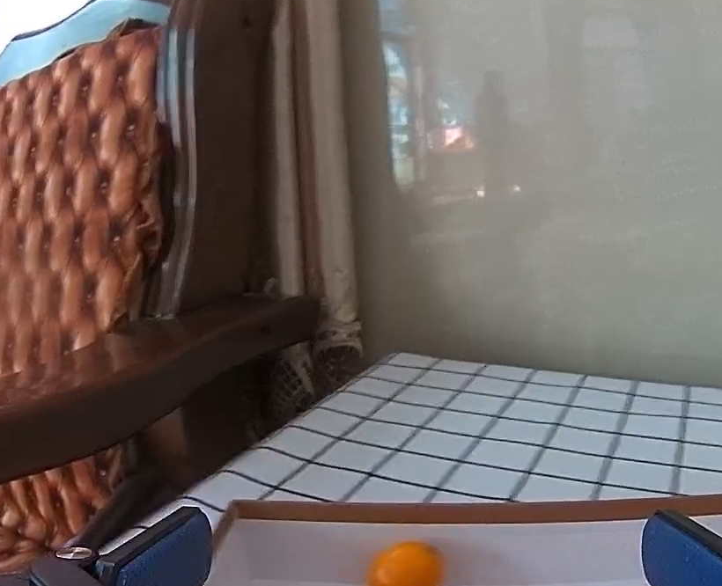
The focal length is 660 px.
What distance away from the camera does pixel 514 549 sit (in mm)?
280

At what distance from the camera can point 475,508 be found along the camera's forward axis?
0.930 ft

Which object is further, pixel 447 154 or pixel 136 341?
pixel 447 154

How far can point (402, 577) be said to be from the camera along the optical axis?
0.874 ft

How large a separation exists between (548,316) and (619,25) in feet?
0.940

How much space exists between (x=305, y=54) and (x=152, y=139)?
0.178 metres

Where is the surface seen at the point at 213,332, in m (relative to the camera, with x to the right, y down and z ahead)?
(-0.117, 0.030, 0.516)

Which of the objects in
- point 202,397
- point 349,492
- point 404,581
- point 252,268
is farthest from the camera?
point 252,268

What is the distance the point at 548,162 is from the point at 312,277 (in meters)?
0.265

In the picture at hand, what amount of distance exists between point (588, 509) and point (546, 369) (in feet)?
1.188

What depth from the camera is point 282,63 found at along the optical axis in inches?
25.22

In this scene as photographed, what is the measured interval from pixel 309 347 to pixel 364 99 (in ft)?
0.876

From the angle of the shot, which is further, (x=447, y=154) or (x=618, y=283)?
(x=447, y=154)

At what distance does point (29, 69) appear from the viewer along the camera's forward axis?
0.739 metres

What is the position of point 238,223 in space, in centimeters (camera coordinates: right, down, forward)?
(-11.7, -6.6, 62.0)

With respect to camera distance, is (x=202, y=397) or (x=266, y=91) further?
(x=266, y=91)

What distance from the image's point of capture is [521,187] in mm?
610

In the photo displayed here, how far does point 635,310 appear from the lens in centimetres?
57.4

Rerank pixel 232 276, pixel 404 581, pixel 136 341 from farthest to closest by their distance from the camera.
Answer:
1. pixel 232 276
2. pixel 136 341
3. pixel 404 581

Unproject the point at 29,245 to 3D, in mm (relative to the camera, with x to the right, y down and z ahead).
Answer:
(-354, -57, 640)

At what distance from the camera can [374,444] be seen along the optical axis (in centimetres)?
45.9

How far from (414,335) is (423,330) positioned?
0.042 ft

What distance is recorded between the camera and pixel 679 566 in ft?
0.353
